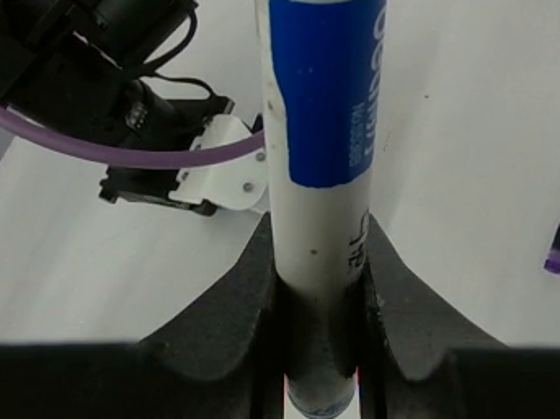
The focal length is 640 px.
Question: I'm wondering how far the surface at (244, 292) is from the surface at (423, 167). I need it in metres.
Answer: about 0.348m

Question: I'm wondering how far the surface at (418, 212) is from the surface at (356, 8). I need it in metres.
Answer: about 0.366m

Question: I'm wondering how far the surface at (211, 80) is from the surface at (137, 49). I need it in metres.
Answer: about 0.257m

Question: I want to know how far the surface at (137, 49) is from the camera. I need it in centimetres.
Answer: about 35.5cm

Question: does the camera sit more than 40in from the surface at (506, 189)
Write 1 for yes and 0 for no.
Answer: 0

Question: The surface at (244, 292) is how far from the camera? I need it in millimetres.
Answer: about 100mm

